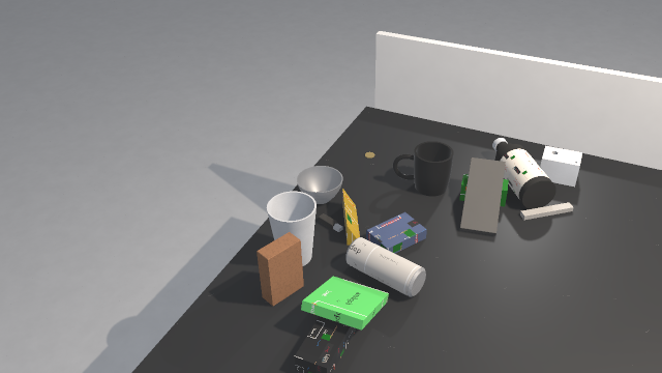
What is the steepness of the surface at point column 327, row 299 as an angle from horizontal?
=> ~23°.
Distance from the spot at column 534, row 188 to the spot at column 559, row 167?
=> ~115 millimeters.
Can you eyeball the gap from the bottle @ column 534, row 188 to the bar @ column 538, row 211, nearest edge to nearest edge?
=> ~7 millimeters.
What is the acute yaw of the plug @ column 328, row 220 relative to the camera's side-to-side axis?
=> ~44°.
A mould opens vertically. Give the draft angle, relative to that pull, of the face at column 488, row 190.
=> ~67°.
